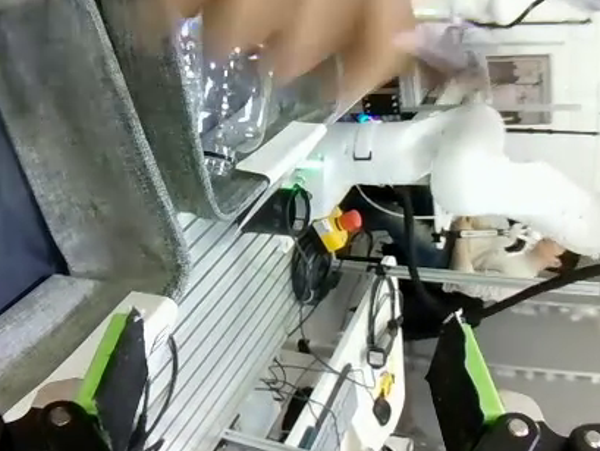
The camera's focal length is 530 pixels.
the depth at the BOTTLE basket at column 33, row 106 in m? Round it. 0.33 m.
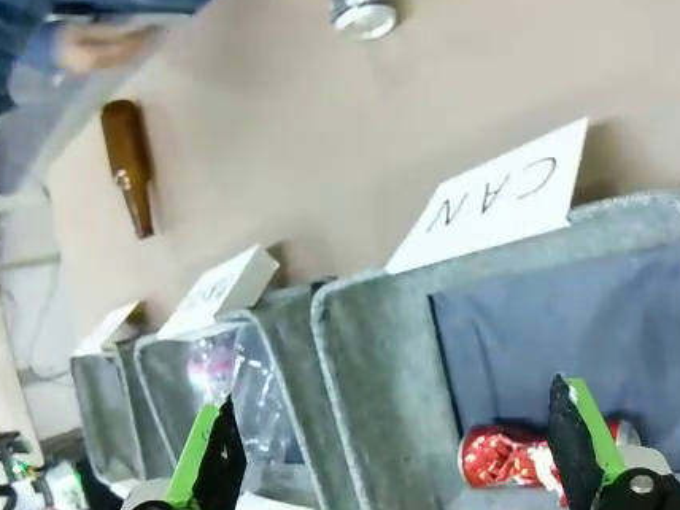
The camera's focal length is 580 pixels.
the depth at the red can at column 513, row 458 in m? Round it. 0.39 m.
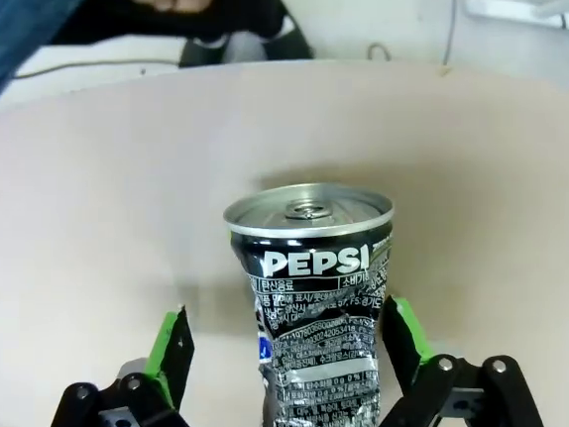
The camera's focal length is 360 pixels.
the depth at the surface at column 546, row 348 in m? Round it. 0.14 m.
